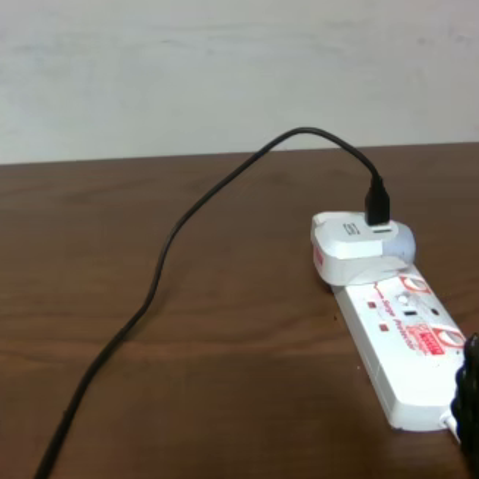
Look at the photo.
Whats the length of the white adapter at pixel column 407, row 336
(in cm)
My estimate is 15.7 cm.
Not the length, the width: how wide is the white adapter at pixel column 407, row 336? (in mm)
It measures about 66 mm.
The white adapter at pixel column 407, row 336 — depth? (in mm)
About 296 mm.
